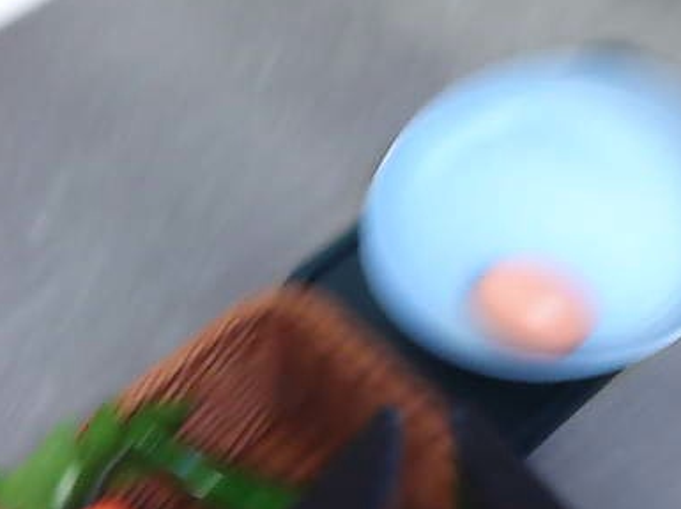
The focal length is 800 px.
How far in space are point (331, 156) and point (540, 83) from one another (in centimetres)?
13.9

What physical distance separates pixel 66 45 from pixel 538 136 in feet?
1.260

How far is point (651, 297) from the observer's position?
396 mm

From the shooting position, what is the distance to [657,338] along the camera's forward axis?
1.208 feet

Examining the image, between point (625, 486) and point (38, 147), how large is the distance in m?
0.448

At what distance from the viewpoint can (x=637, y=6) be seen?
0.526 metres

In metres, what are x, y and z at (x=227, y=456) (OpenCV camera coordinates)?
(-0.053, 0.096, 0.393)

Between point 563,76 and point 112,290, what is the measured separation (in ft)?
0.979

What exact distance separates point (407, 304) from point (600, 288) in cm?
10.2

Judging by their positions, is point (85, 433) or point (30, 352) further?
point (30, 352)

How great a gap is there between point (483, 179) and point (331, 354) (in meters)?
0.159

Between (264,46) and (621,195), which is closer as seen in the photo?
(621,195)

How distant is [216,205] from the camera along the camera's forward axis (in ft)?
1.691

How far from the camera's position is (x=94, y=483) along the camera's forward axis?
0.359 meters

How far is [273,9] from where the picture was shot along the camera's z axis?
0.615m

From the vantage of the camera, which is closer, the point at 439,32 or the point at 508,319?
the point at 508,319

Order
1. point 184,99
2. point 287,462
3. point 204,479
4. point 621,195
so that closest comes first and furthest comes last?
point 204,479 < point 287,462 < point 621,195 < point 184,99

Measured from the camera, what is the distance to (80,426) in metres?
0.370

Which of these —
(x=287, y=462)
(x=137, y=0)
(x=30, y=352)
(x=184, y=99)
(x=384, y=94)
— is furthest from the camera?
(x=137, y=0)

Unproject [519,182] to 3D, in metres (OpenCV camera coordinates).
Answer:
(0.104, -0.042, 0.460)

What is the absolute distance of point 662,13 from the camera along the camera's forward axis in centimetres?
51.7

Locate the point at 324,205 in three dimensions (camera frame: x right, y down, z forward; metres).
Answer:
(-0.010, -0.030, 0.494)

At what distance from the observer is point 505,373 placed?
0.399 m
